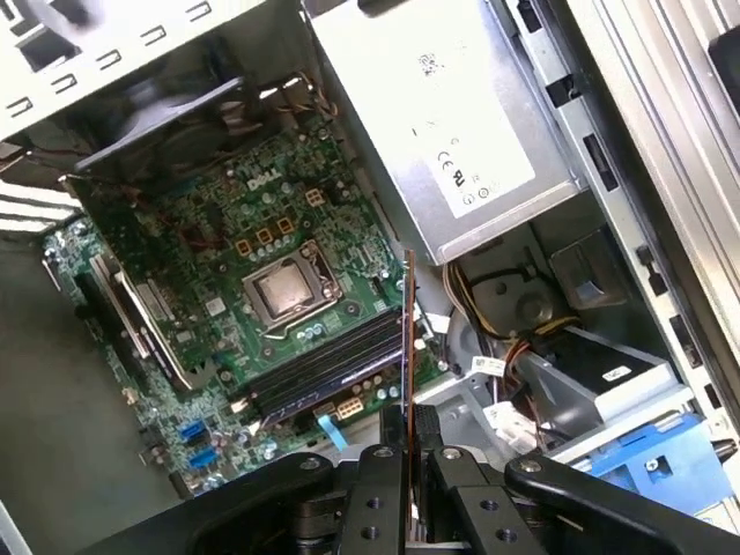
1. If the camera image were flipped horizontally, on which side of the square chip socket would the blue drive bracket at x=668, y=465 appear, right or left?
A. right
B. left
B.
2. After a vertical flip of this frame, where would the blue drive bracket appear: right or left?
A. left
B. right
B.
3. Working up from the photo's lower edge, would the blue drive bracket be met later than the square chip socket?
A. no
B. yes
A.
